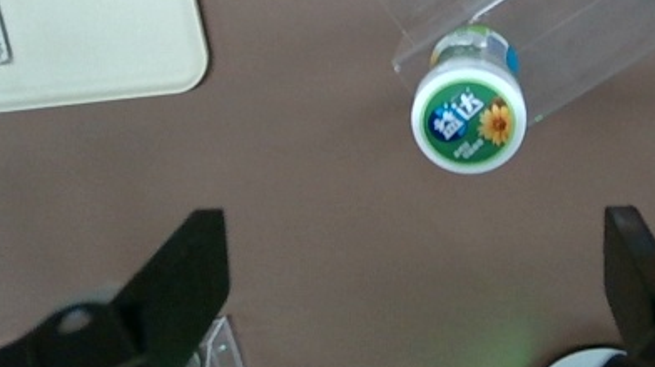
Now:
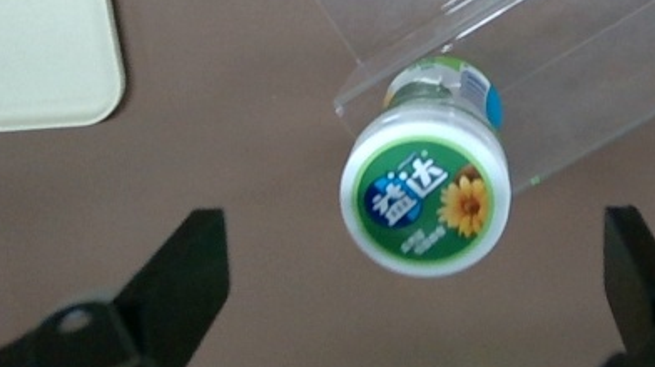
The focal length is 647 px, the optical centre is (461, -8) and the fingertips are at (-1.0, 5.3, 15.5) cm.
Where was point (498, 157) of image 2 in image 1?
[517, 92]
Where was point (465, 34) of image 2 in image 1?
[487, 9]
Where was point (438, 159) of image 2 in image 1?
[477, 94]
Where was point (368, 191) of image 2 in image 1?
[430, 116]
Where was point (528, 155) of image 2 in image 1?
[538, 96]
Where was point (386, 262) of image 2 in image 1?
[443, 164]
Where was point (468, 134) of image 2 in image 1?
[496, 76]
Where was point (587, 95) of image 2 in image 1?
[580, 50]
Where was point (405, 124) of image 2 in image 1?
[453, 71]
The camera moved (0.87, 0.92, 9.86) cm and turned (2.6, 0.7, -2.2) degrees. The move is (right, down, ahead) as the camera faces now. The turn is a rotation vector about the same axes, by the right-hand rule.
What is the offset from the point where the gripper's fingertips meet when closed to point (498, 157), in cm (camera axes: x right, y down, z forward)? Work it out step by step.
Match in image 1: (517, 92)
Lens distortion: small
Corrected for the turn = (517, 92) rotated by (-2.6, -0.7, 2.2) degrees = (505, 124)
Parallax in y = 124 − 157 = -33 px
Pixels from centre = 124 − (-8) = 132 px
Depth = (focal length × move down − pixels from centre × move ahead) / parallax = (647 × 0.92 − 132 × 9.86) / (-33) = (595.24 − 1301.52) / (-33) = -706.28 / (-33) = 21.4 cm
Right of the camera = (x − centre x) × depth / focal length = (498 − 461) × 21.4 / 647 = 1.2 cm
Down from the camera = (y − centre y) × depth / focal length = (157 − (-8)) × 21.4 / 647 = 5.5 cm
From the fingertips = (right, down, depth) − fingertips = (1.2, 5.5, 21.4) − (-1.0, 5.3, 15.5) = (2.2, 0.2, 5.9) cm
Between the fingers? no
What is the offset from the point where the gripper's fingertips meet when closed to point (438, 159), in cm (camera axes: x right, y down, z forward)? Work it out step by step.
Match in image 1: (477, 94)
Lens distortion: small
Corrected for the turn = (477, 94) rotated by (-2.6, -0.7, 2.2) degrees = (465, 125)
Parallax in y = 125 − 159 = -34 px
Pixels from centre = 125 − (-8) = 133 px
Depth = (focal length × move down − pixels from centre × move ahead) / parallax = (647 × 0.92 − 133 × 9.86) / (-34) = (595.24 − 1311.38) / (-34) = -716.14 / (-34) = 21.1 cm
Right of the camera = (x − centre x) × depth / focal length = (438 − 461) × 21.1 / 647 = -0.8 cm
Down from the camera = (y − centre y) × depth / focal length = (159 − (-8)) × 21.1 / 647 = 5.4 cm
From the fingertips = (right, down, depth) − fingertips = (-0.8, 5.4, 21.1) − (-1.0, 5.3, 15.5) = (0.2, 0.1, 5.6) cm
Between the fingers? no
